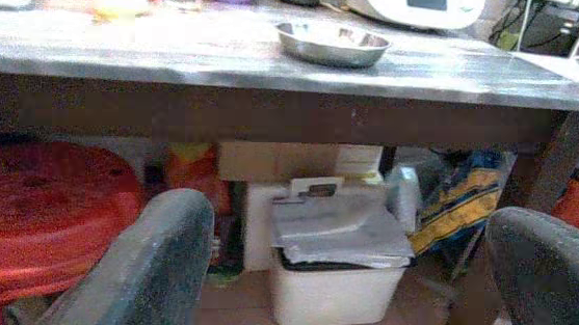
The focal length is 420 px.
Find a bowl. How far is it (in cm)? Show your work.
Pixel: (346, 54)
Opposite edges: (280, 37), (384, 52)
Apparent size = sqrt((384 - 280)^2 + (52 - 37)^2) = 105 px
True size: about 12.9 cm
Depth = focal length * true size / apparent size = 420 * 12.9 / 105 = 51.6 cm
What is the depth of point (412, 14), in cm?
85.0
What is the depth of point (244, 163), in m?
1.03
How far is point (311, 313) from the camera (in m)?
1.03
